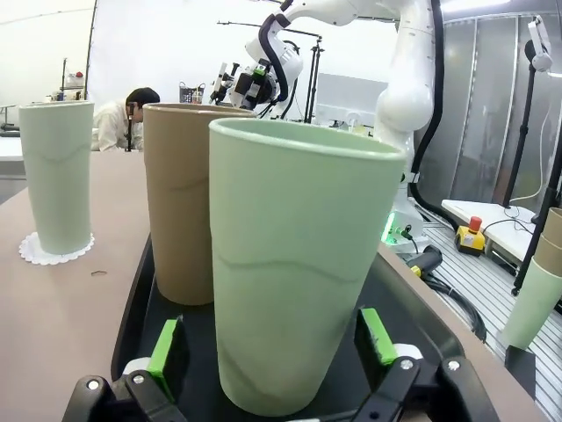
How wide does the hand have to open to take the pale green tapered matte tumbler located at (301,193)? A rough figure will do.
64 millimetres
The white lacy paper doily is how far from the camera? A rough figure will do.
279 millimetres
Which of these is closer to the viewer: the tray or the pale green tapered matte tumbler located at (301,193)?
the pale green tapered matte tumbler
